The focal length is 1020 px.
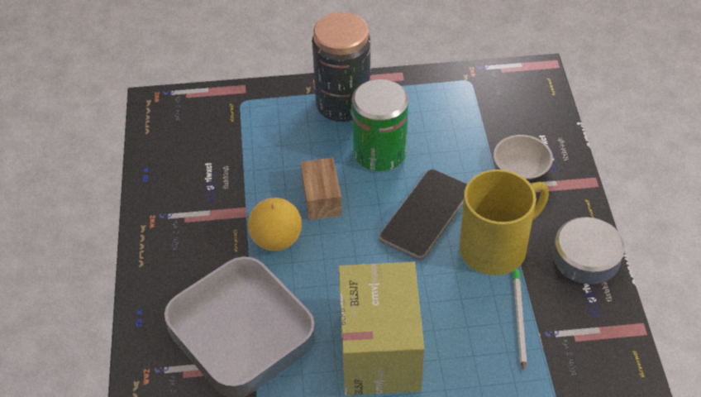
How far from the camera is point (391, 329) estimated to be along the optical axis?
1.125 m

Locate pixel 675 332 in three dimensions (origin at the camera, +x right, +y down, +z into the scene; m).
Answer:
(0.740, 0.306, 2.325)

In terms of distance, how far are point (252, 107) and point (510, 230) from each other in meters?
0.459

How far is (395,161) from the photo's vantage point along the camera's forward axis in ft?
4.546

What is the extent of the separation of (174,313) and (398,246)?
29.3cm

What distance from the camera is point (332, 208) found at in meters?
1.334

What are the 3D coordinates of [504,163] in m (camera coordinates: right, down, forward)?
(0.211, -0.048, 1.396)

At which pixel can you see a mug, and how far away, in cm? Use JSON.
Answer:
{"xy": [498, 204], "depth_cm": 130.5}

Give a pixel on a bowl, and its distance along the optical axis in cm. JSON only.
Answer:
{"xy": [523, 155], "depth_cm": 140.6}

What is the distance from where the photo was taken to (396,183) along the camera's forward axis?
138.4cm

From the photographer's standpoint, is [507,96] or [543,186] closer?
[543,186]

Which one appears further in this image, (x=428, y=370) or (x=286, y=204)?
(x=286, y=204)

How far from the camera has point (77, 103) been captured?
2.834 m

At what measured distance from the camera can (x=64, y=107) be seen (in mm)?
2825

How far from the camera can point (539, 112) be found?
146.5 cm

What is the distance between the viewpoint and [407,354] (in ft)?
3.661

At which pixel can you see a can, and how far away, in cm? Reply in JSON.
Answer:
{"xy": [379, 125], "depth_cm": 132.2}

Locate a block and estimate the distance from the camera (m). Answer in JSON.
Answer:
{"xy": [321, 188], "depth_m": 1.328}

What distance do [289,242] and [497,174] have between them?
27.3 centimetres

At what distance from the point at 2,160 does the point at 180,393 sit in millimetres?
1711

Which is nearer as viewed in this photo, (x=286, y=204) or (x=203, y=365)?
(x=203, y=365)
